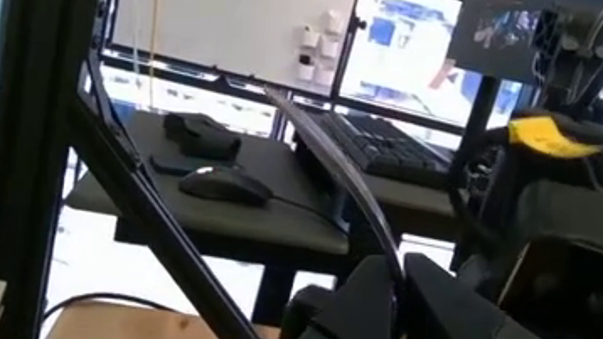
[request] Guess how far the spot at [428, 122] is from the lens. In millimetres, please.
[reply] Around 3330 millimetres.
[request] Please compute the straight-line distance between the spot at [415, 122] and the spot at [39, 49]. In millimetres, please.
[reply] Around 3120 millimetres.
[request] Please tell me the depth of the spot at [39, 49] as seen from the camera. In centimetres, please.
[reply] Around 32.6 centimetres.
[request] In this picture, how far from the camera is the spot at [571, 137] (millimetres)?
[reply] Around 228 millimetres.
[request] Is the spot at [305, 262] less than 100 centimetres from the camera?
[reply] Yes.
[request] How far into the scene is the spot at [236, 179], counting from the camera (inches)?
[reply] Around 30.4 inches.
